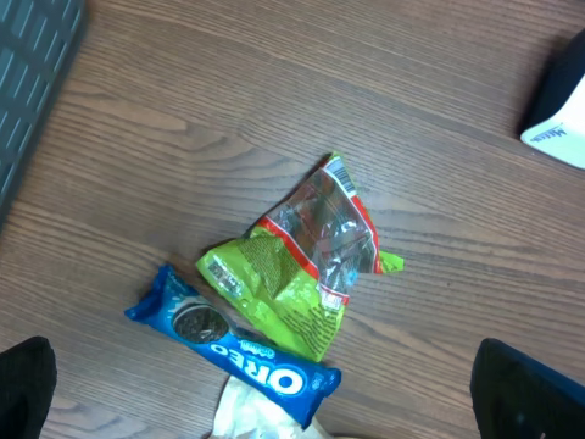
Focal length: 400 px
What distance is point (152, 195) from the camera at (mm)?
364
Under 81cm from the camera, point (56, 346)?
yep
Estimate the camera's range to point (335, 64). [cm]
39.0
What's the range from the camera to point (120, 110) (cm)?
36.0
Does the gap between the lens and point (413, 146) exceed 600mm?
nope
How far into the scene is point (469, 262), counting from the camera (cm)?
40.9
